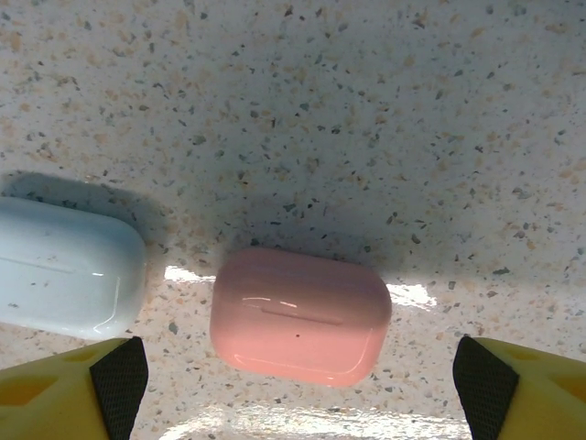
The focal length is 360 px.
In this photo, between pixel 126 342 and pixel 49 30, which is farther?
pixel 49 30

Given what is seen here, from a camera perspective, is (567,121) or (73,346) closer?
(567,121)

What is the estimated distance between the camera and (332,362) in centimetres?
12.0

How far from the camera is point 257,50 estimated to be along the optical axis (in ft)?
0.364

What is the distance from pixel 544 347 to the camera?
13.4cm

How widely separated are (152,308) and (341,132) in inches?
3.74

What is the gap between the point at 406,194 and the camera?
0.121m

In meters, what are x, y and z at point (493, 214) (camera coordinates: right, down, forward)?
(0.068, -0.003, 0.122)

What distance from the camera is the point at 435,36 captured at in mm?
108

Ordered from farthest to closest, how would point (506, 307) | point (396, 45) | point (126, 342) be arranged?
point (506, 307) > point (396, 45) > point (126, 342)

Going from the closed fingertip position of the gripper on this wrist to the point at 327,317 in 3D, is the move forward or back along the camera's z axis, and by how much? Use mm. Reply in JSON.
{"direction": "forward", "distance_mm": 26}

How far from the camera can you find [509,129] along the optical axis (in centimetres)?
11.4

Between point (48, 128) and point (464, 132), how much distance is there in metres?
0.138

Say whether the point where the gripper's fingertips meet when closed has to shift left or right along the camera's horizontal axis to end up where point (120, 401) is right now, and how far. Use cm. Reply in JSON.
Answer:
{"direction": "left", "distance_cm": 4.1}

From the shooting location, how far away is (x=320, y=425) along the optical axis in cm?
14.8

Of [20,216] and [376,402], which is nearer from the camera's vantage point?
[20,216]

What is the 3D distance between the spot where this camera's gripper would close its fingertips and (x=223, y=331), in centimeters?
3.7

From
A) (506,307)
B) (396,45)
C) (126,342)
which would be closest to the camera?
(126,342)

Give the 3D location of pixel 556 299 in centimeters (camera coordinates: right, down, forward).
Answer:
(9.5, 2.7, 12.9)

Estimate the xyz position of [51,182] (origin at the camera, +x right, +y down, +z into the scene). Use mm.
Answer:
(-85, -14, 124)

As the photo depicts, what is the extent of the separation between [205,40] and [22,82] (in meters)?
0.062

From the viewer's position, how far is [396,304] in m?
0.132

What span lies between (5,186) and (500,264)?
0.178 metres

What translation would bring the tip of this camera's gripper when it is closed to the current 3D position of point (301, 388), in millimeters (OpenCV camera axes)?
(2, 31, 50)

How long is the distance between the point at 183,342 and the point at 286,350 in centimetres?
4.5

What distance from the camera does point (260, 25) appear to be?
10.9 cm

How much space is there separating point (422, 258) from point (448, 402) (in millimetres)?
63
